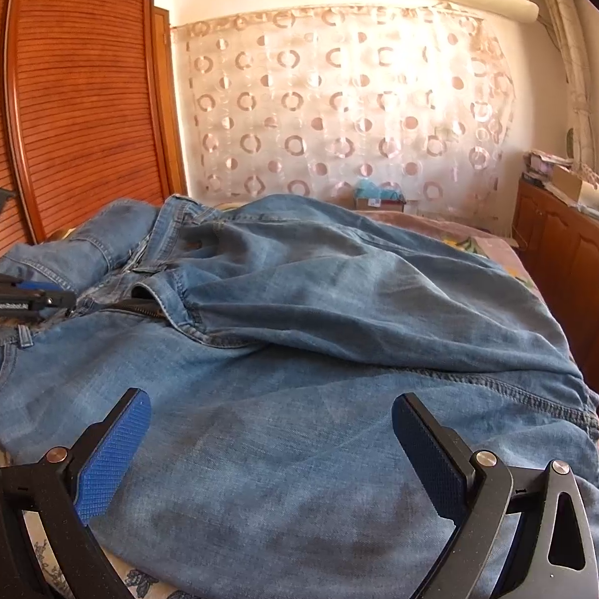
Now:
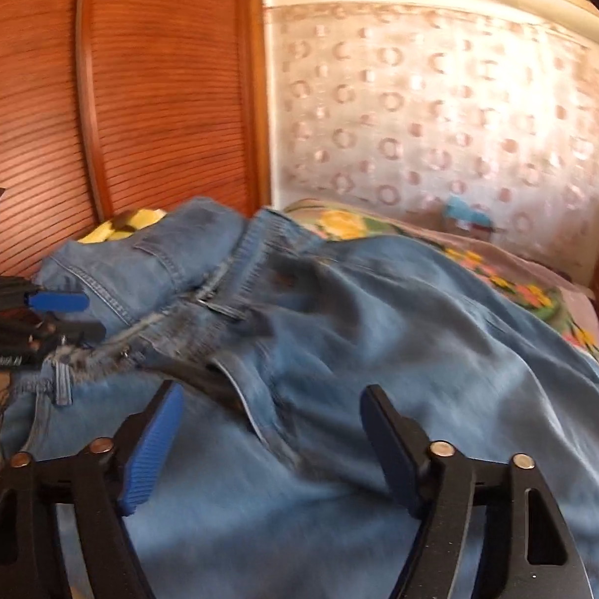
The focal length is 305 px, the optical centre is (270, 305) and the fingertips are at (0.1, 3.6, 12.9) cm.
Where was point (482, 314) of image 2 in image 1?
[357, 233]
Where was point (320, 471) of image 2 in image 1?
[221, 338]
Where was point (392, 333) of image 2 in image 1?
[275, 254]
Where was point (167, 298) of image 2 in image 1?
[101, 275]
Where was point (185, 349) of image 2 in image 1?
[118, 299]
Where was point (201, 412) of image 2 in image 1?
[131, 323]
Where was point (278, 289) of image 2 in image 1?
[187, 250]
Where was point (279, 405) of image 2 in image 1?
[189, 308]
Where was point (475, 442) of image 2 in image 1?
[353, 307]
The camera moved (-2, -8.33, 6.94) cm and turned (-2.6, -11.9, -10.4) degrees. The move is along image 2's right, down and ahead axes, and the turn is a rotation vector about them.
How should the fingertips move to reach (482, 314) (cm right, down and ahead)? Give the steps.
In image 1: (357, 233)
Lens distortion: too large to triangulate
Estimated depth ≈ 24.4 cm
Right of the camera ≈ 20.6 cm
Down from the camera ≈ 0.8 cm
Offset = (right, down, depth) − fingertips = (20.6, 0.8, 24.4) − (0.1, 3.6, 12.9) = (20.5, -2.8, 11.5) cm
Between the fingers? no
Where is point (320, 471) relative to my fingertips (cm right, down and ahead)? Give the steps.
In image 1: (221, 338)
Lens distortion: too large to triangulate
Estimated depth ≈ 15.8 cm
Right of the camera ≈ 2.9 cm
Down from the camera ≈ 9.7 cm
Offset = (right, down, depth) − fingertips = (2.9, 9.7, 15.8) − (0.1, 3.6, 12.9) = (2.8, 6.1, 2.9) cm
Between the fingers? no
